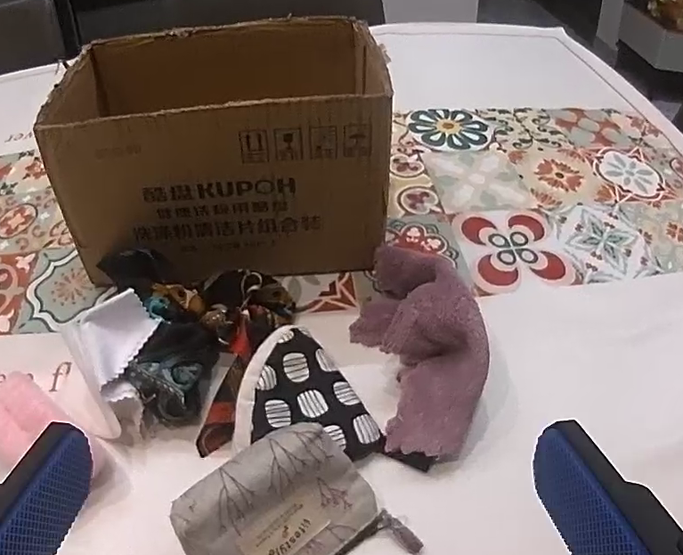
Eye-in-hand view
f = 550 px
Do you think the spot at pixel 312,484 or the spot at pixel 166,42 is closer to the camera? Use a full sentence. -> Out of the spot at pixel 312,484 and the spot at pixel 166,42, closest to the camera is the spot at pixel 312,484.
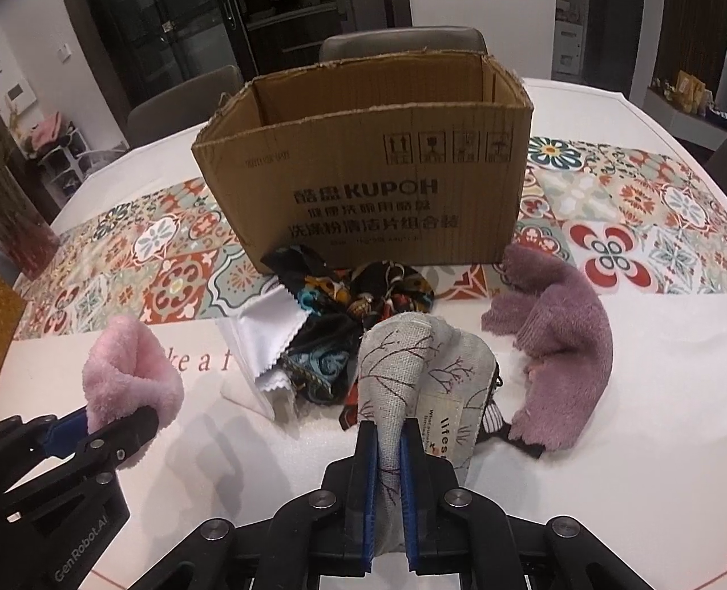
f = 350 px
Do you think the spot at pixel 423,138 or the spot at pixel 173,131 is closer to the camera? Use a full sentence. -> Out of the spot at pixel 423,138 and the spot at pixel 173,131, closest to the camera is the spot at pixel 423,138.
